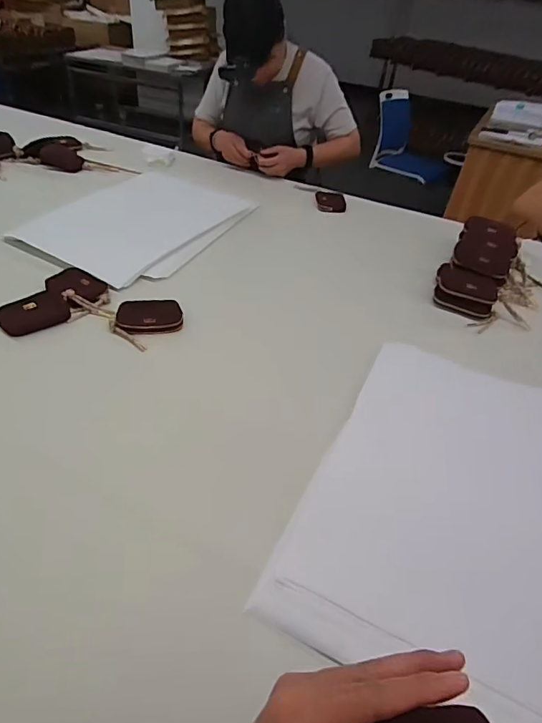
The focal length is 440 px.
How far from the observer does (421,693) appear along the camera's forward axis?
0.682 feet

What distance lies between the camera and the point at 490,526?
0.57 m

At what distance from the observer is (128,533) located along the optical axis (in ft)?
1.95

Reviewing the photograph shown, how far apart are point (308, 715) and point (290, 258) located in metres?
1.00

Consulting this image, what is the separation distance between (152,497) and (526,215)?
1.29 meters

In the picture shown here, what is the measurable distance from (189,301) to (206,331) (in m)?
0.09

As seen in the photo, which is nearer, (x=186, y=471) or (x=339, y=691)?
(x=339, y=691)

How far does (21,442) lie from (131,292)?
0.37 metres

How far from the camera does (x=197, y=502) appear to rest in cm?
64.7

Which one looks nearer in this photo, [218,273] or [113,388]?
[113,388]

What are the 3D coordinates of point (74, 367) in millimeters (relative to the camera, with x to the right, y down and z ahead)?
(-318, 13, 701)

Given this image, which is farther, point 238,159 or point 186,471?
point 238,159

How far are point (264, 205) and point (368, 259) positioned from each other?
1.164 feet

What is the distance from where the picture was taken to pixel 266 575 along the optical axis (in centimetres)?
47.1

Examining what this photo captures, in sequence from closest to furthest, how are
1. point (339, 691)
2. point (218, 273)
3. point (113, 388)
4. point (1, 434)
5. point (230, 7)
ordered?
point (339, 691)
point (1, 434)
point (113, 388)
point (218, 273)
point (230, 7)

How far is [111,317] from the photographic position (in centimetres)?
79.2

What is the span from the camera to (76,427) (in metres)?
0.63

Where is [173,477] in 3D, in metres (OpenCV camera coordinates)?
(-0.150, 0.179, 0.652)

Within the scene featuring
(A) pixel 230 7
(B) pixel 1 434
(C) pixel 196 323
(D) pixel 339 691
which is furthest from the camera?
(A) pixel 230 7

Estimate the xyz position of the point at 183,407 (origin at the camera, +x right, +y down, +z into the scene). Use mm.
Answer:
(-141, 76, 696)

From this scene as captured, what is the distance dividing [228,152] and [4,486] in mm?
1271

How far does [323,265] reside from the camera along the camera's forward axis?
3.604ft
